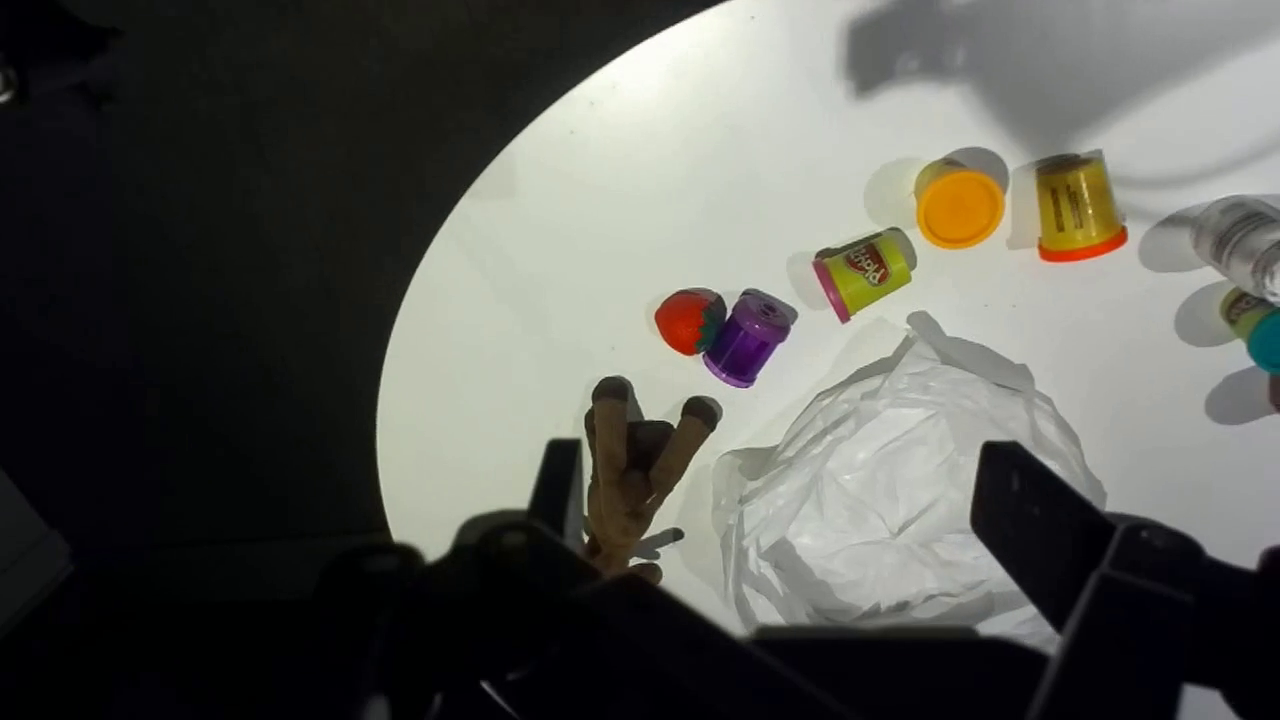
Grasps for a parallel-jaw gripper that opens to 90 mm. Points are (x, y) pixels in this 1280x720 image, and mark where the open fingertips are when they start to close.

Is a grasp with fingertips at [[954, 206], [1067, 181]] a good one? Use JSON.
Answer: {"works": false, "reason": "finger_hits_object"}

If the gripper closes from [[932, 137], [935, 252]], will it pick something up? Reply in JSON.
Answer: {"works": true}

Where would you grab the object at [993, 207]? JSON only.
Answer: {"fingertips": [[900, 226], [1002, 162]]}

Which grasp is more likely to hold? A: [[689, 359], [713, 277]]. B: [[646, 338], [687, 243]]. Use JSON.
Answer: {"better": "A", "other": "slips"}

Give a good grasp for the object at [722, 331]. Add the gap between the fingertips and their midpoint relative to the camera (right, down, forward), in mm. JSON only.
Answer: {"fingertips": [[687, 364], [729, 283]], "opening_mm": 79, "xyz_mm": [50, -30, 570]}

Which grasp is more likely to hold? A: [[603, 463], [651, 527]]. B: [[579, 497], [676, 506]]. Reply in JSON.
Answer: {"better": "B", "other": "slips"}

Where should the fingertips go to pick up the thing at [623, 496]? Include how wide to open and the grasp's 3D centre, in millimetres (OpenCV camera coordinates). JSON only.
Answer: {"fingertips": [[586, 482], [691, 486]], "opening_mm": 90, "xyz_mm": [-4, 100, 613]}

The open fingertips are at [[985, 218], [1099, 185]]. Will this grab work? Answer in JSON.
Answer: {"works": false, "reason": "blocked"}

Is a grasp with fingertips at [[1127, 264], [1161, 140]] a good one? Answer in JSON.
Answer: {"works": false, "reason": "slips"}

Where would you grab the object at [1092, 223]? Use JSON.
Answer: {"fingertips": [[1020, 224], [1122, 184]]}

